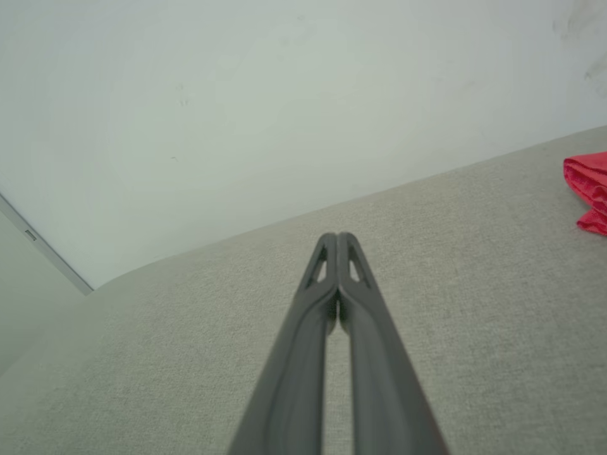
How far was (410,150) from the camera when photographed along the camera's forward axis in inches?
24.32

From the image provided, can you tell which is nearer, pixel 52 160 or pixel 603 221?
pixel 603 221

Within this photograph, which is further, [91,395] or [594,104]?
[594,104]

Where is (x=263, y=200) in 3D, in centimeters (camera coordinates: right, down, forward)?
(-9.5, -6.5, 76.5)

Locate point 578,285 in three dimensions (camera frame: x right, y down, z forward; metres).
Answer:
(0.193, 0.042, 0.196)

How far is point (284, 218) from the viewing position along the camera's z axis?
776 millimetres

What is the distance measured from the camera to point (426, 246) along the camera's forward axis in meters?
0.30

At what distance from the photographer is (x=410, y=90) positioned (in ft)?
1.84

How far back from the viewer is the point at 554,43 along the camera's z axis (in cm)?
46.3

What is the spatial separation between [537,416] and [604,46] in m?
0.62

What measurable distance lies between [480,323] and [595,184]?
15.6 cm

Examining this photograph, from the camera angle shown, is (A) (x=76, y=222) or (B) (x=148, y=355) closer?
(B) (x=148, y=355)

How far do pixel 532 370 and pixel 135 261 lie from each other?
3.477ft

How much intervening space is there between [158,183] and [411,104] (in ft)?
2.08

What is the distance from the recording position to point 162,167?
0.79m

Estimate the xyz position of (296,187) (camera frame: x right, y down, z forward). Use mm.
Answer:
(-16, -93, 725)

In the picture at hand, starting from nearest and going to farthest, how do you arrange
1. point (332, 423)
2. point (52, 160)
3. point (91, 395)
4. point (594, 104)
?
point (332, 423), point (91, 395), point (594, 104), point (52, 160)

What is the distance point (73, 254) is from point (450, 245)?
119.0 cm

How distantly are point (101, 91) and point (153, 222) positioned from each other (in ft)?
1.11

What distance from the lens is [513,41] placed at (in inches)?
18.82

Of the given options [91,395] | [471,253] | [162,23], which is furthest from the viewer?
[162,23]

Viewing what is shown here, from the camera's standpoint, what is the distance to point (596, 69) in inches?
18.18

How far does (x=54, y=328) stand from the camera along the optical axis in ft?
2.01
